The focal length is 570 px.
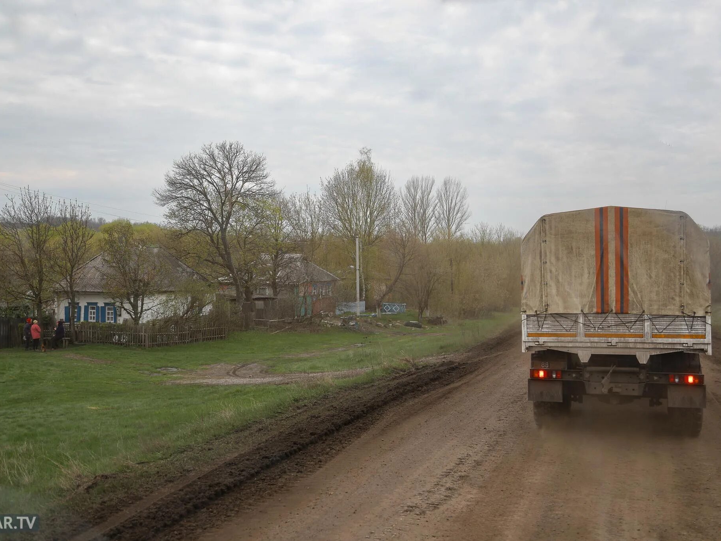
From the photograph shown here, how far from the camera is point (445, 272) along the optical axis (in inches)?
2002

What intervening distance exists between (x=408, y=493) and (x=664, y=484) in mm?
3024

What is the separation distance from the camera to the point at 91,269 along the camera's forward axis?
4313cm

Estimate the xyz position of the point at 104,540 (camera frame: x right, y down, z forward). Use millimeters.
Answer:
(-2232, 2355, 4948)

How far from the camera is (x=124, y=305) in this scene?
135ft

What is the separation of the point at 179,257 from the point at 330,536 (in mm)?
40216

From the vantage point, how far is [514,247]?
69.1 meters

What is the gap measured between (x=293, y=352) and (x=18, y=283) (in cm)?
1605

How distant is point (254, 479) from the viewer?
22.4ft

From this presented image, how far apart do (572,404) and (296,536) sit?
864cm

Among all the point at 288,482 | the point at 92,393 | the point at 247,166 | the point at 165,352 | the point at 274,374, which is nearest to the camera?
the point at 288,482

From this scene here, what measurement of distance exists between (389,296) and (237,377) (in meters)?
43.5

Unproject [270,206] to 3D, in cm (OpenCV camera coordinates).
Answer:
(-723, -511, 4588)

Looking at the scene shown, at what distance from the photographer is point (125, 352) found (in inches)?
1197

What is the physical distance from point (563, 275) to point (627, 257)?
1.01 m

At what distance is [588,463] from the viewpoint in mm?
7649

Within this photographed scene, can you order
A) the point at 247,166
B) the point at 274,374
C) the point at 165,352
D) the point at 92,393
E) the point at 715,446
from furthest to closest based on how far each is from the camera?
the point at 247,166 → the point at 165,352 → the point at 274,374 → the point at 92,393 → the point at 715,446

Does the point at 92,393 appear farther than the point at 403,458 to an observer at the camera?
Yes

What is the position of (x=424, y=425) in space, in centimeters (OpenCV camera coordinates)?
(109, 262, 976)

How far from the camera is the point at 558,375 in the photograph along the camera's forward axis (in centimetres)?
956

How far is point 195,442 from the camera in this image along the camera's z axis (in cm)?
844

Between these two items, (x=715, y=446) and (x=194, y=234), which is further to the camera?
(x=194, y=234)

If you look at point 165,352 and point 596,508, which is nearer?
point 596,508
